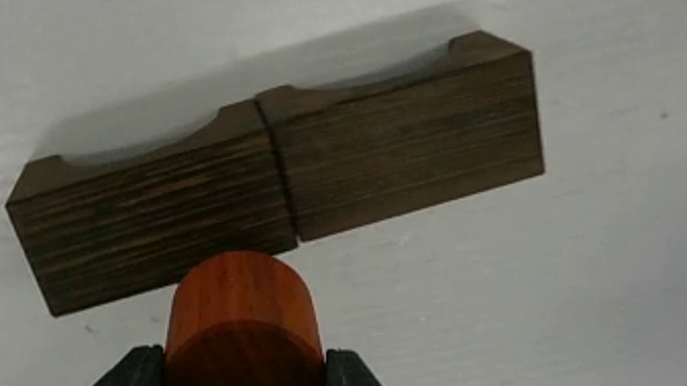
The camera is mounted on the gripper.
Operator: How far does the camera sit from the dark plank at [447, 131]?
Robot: Close to 7.1 in.
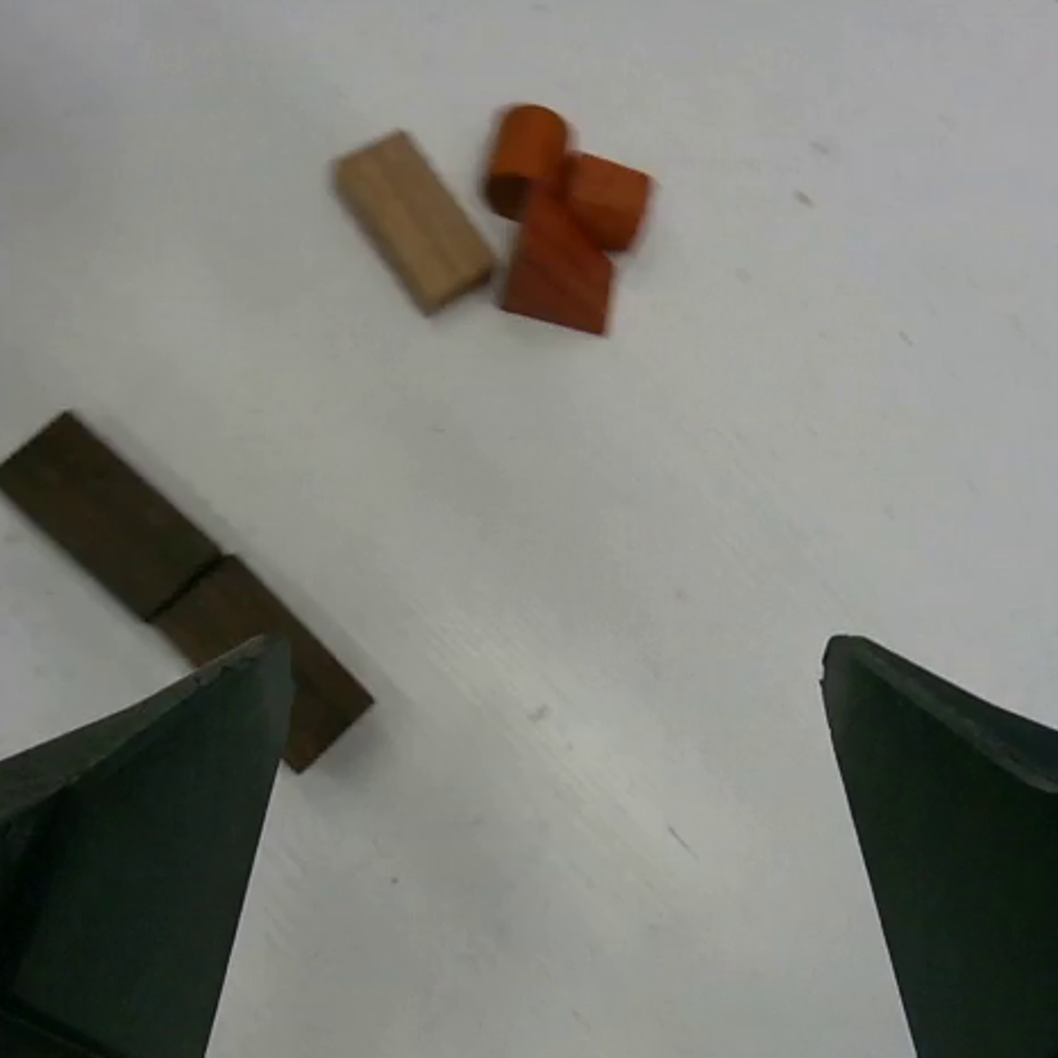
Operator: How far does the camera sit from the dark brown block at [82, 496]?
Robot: Close to 9.3 in.
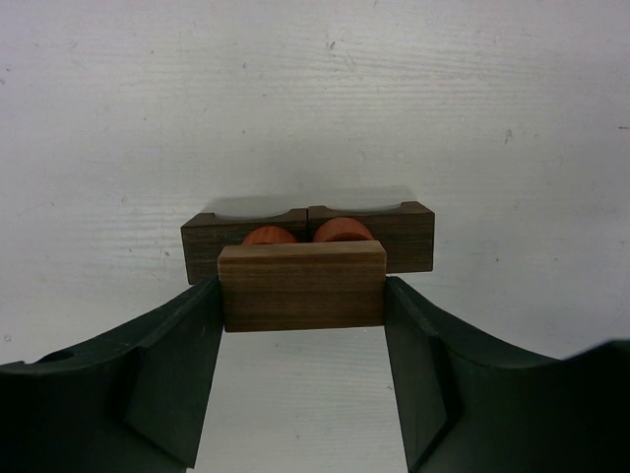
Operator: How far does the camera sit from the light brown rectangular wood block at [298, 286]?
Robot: Close to 5.5 in.
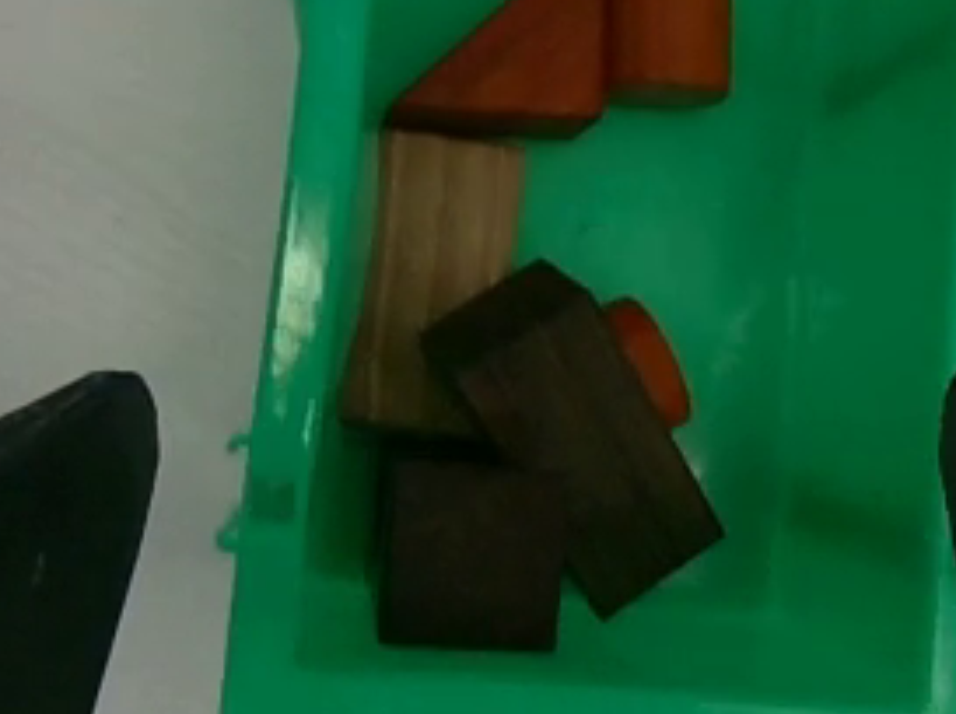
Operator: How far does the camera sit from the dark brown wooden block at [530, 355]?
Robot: Close to 9.7 in.
